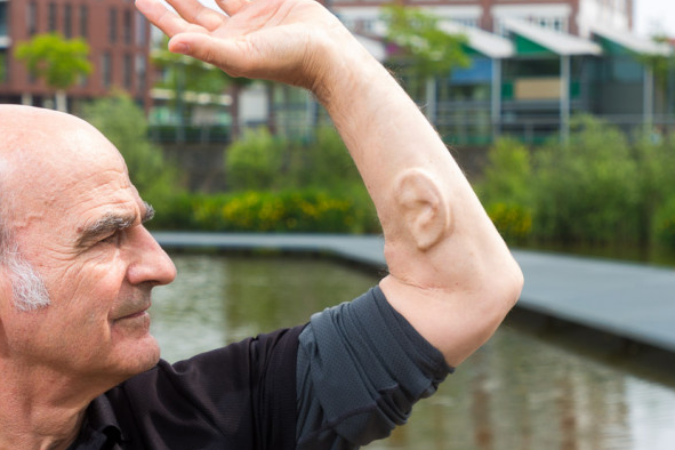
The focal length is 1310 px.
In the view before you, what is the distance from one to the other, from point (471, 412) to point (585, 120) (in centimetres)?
2116

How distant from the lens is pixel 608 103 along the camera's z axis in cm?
5461

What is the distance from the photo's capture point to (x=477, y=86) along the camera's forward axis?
55.3 metres

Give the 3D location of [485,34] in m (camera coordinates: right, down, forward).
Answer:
(6.07, -7.79, 53.09)

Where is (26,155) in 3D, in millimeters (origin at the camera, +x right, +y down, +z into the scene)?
(-387, -87, 1664)

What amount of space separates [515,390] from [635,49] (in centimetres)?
4253

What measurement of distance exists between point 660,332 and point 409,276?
9.99m

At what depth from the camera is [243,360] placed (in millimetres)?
1838

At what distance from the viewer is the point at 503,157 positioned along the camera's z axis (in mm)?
30813

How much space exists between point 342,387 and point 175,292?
15.2 metres

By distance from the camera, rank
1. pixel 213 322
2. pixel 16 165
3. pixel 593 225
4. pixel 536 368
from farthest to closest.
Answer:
pixel 593 225
pixel 213 322
pixel 536 368
pixel 16 165

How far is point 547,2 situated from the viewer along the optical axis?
61237 mm

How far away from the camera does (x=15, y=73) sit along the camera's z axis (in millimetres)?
67964

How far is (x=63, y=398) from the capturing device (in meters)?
1.75

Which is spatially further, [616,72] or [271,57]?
[616,72]

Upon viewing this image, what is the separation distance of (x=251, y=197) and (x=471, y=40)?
23.2m

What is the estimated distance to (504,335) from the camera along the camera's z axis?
42.9ft

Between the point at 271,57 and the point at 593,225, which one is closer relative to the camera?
the point at 271,57

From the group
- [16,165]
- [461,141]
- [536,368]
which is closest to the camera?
[16,165]

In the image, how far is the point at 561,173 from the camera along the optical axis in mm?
27706

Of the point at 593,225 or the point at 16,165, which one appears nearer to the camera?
the point at 16,165

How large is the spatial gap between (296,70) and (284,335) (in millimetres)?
377

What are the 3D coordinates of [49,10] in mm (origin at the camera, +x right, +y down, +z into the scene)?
(-15239, -11382, 70425)
